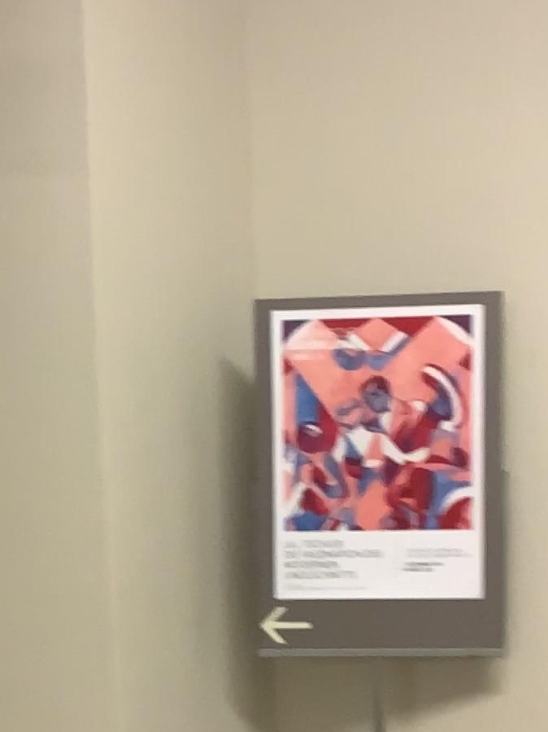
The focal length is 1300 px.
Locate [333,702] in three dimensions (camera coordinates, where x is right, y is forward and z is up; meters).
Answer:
(0.14, 2.96, -0.77)

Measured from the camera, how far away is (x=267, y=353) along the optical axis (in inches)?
106

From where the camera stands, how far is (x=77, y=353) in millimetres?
2530

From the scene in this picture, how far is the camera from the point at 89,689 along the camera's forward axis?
2.51 m

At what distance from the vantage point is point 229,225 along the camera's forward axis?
9.65ft

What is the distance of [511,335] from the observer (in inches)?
107

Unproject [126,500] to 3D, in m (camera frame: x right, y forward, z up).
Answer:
(-0.29, 2.52, -0.26)

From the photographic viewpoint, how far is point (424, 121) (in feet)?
9.45

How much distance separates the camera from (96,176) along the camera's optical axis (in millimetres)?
2530

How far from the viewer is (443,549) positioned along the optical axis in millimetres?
2662

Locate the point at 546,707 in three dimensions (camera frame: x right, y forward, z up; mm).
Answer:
(568, 2718, -711)

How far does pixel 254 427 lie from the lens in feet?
9.16
